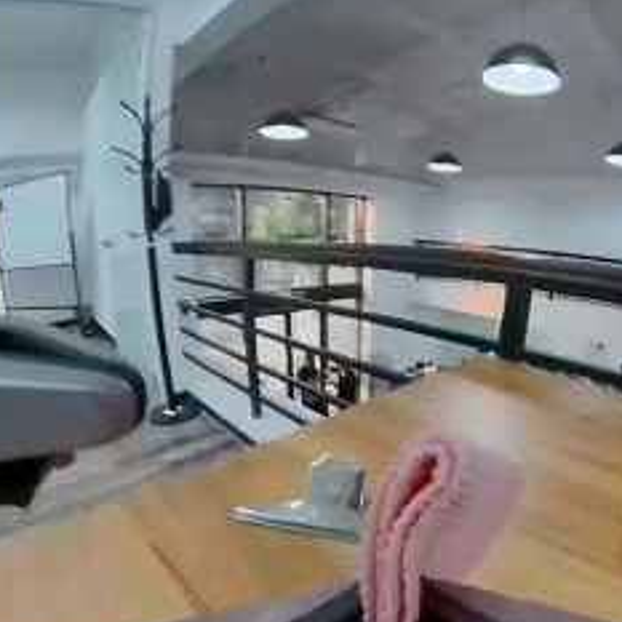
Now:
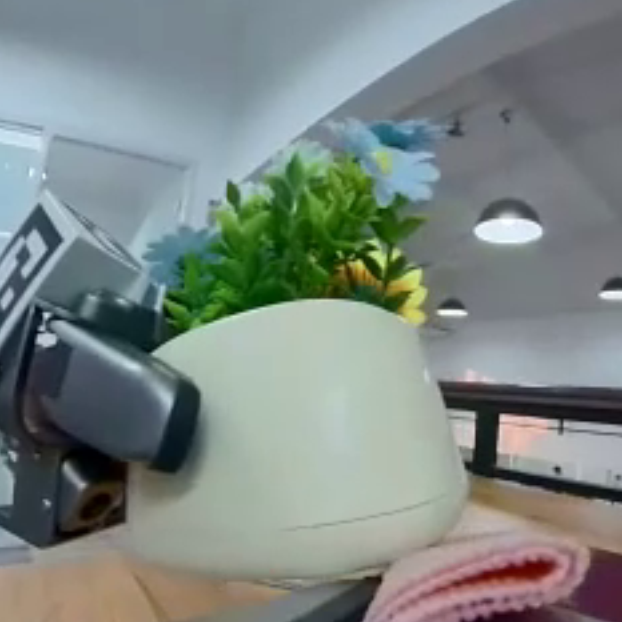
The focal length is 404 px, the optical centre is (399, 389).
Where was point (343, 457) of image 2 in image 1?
out of view
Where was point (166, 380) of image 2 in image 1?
moved
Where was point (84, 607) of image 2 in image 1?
[100, 618]
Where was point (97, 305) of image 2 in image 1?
moved
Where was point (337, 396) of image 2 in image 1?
out of view
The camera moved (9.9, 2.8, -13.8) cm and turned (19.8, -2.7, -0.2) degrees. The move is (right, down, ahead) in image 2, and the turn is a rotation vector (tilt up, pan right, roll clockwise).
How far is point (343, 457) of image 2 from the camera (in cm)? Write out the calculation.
Match in image 1: out of view, so can't triangulate
Depth by eye ≈ 10.6 cm
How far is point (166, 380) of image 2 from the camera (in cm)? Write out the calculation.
Match in image 1: it moved, so can't triangulate
Depth by eye ≈ 9.4 cm
